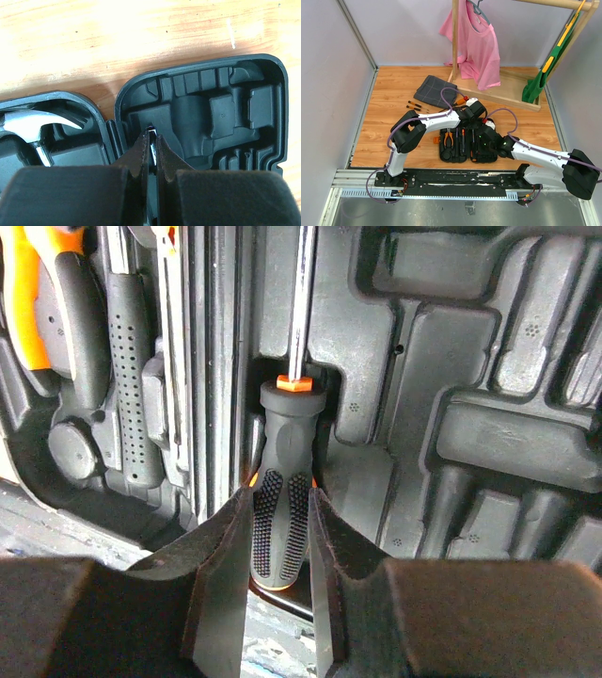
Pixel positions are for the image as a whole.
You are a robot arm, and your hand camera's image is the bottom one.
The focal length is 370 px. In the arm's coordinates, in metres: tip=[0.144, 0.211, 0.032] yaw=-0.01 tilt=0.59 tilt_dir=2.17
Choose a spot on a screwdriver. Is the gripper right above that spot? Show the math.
Screwdriver: at (280, 443)
Spot straight below the gripper: (282, 497)
Offset right in the picture ≈ 0.002 m
Offset up in the picture ≈ 0.026 m
Picture right, in the arm's axes = (cos(yaw), sin(yaw)) = (cos(-0.01), sin(-0.01)) = (1.000, -0.010)
Picture up, in the arm's axes = (-sin(yaw), cos(yaw)) = (0.010, 1.000)
Move = offset right × picture right + offset up × picture up = 0.002 × (1.000, -0.010) + 0.026 × (0.010, 1.000) = (0.002, 0.026) m
Target = tip + move = (0.144, 0.211) + (0.002, 0.026) = (0.146, 0.237) m
Length of the move = √(0.002² + 0.026²) = 0.026 m
Lined up (within 0.02 m)? 0.026 ≥ 0.02, so no
